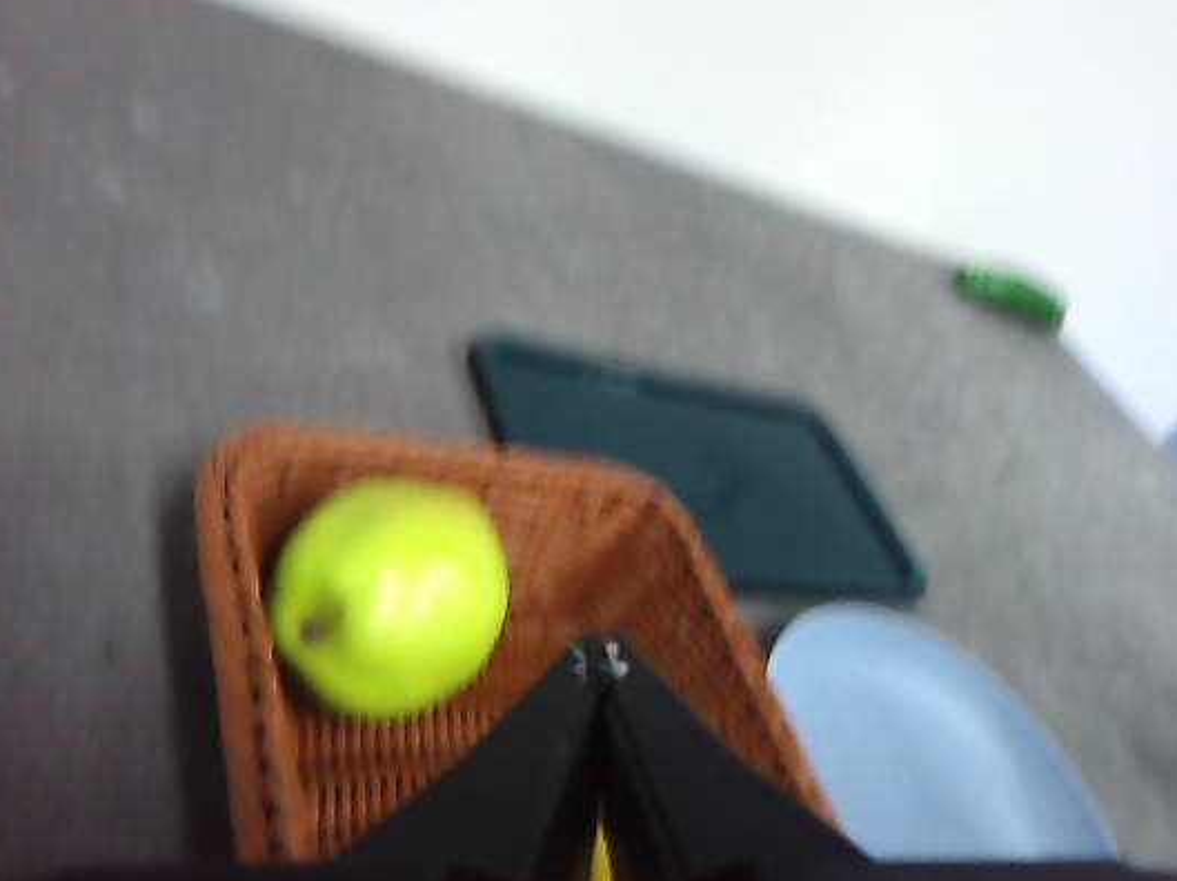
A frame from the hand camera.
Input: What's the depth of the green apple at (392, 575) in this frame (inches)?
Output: 11.5
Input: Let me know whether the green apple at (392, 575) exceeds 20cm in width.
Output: No.
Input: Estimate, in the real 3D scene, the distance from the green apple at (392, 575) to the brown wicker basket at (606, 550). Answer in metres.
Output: 0.143
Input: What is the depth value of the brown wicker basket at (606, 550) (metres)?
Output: 0.420
